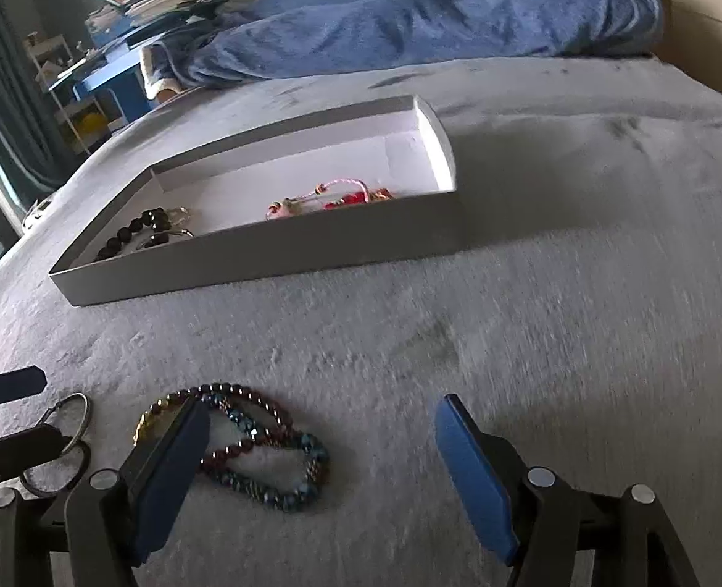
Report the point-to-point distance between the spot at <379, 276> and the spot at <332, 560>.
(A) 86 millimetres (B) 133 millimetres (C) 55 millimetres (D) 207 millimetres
(B) 133 millimetres
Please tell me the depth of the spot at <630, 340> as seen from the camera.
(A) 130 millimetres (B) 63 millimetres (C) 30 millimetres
(A) 130 millimetres
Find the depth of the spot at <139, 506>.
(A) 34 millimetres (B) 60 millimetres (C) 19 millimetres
(B) 60 millimetres
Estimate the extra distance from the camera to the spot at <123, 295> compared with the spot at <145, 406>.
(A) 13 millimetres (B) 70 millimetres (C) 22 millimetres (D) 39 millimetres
(B) 70 millimetres
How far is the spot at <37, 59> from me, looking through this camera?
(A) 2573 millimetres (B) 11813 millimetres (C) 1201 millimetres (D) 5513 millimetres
(C) 1201 millimetres
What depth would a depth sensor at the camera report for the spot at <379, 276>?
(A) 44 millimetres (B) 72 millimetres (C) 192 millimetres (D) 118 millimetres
(C) 192 millimetres
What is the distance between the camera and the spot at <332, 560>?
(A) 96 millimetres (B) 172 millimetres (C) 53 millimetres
(A) 96 millimetres
